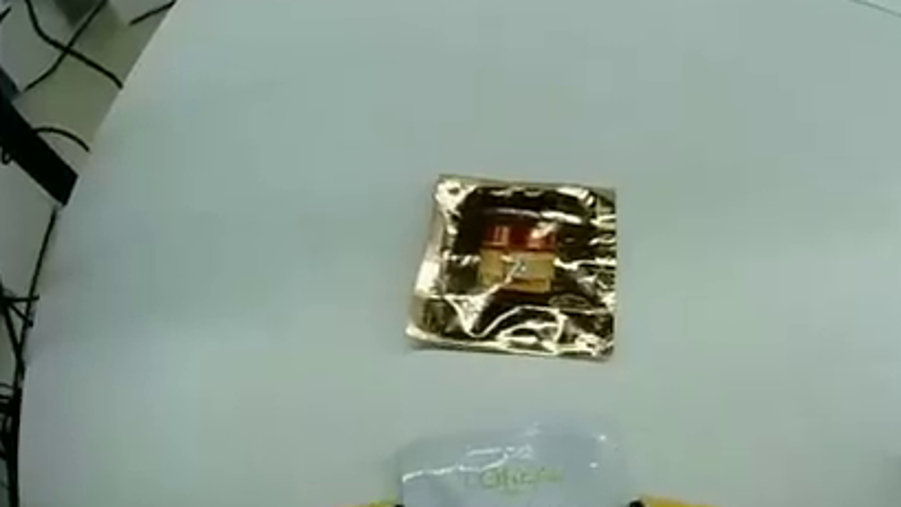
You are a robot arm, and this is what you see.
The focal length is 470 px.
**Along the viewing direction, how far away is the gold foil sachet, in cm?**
Roughly 15.1 cm.

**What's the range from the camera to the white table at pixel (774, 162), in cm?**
Roughly 17.1 cm.

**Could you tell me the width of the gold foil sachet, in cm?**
Roughly 6.4 cm.

